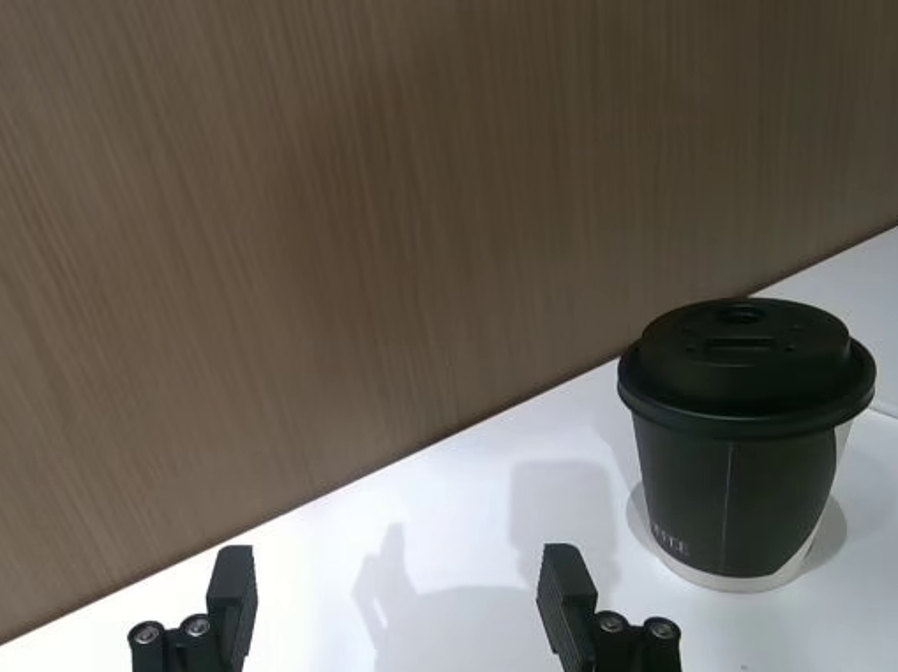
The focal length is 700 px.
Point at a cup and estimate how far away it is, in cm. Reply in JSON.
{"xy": [745, 452], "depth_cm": 24.4}
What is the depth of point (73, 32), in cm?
27.7
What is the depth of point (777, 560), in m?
0.280
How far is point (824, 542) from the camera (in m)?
0.292
